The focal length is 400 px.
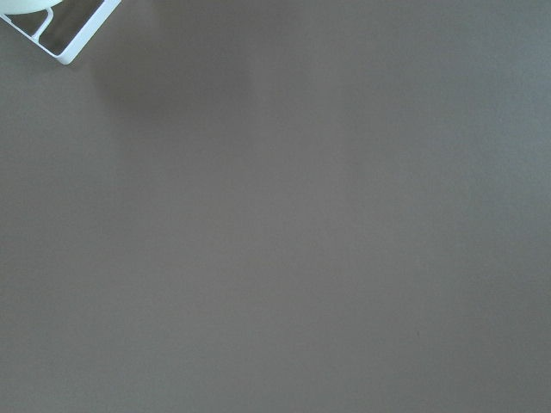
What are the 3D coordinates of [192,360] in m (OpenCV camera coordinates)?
(-0.063, 0.115, 0.302)

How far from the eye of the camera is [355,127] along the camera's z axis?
0.32 m

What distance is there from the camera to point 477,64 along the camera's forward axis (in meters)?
0.32

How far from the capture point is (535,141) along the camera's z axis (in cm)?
32.0

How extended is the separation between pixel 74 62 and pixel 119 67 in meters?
0.04

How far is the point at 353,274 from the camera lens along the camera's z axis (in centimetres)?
30.9

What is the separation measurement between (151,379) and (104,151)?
6.95 inches

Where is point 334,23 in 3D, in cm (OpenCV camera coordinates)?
(4.7, -14.7, 31.8)

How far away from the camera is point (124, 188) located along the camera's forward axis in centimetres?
30.6

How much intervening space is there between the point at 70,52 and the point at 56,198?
0.369 feet

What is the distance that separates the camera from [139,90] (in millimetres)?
310

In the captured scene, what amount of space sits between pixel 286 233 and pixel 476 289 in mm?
155

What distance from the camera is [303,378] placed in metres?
0.30

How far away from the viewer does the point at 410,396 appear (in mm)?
306

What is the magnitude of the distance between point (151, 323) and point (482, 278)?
25.7 centimetres

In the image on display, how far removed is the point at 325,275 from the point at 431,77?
0.18 m

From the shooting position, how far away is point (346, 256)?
0.31m

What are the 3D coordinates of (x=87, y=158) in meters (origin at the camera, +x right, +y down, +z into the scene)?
(-0.144, -0.038, 0.306)
